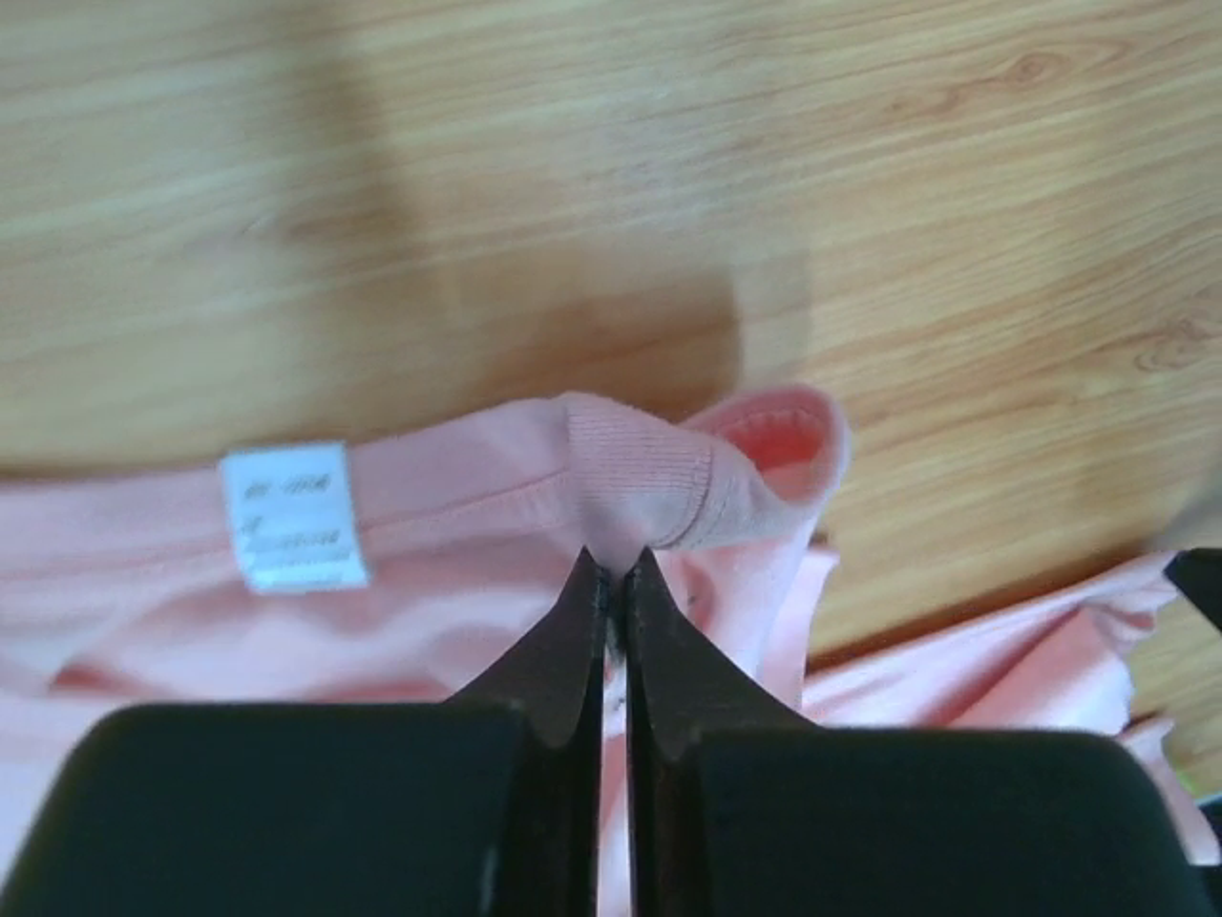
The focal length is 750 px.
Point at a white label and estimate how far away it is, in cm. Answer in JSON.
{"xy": [287, 495], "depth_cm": 15.3}
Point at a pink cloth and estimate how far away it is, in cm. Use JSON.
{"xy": [128, 606], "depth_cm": 15.5}
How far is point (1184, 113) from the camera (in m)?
0.16
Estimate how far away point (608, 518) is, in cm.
14.1
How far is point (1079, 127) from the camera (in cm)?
15.8
